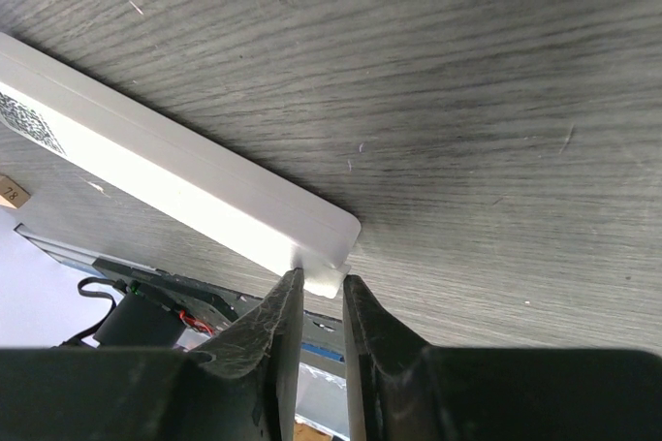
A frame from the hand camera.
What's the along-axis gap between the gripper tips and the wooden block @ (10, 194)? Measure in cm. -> About 15.6 cm
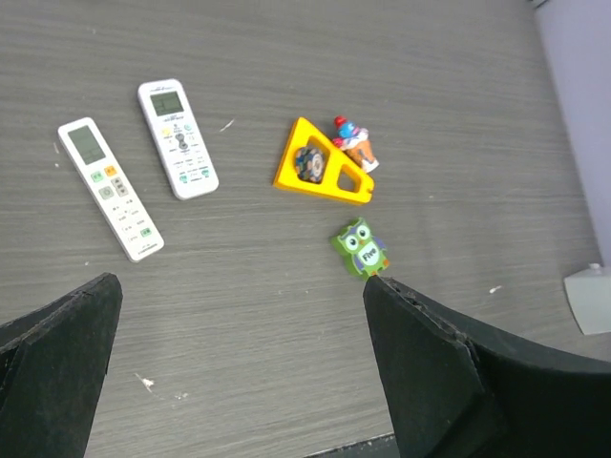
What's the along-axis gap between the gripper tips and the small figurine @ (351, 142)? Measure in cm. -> About 32.8 cm
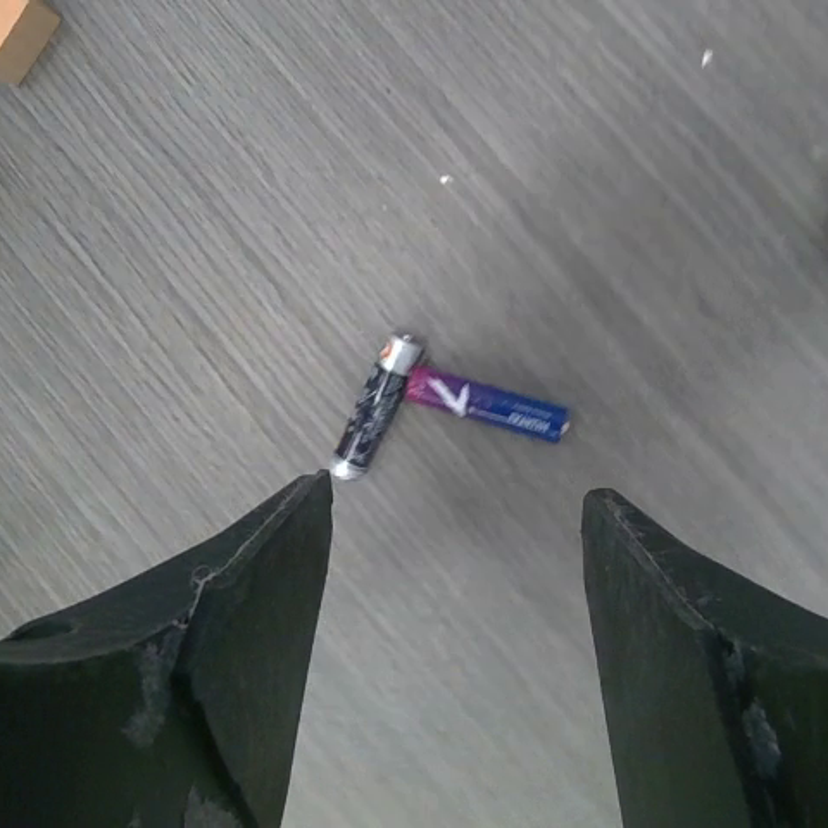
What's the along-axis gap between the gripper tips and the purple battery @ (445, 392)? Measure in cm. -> About 4.9 cm
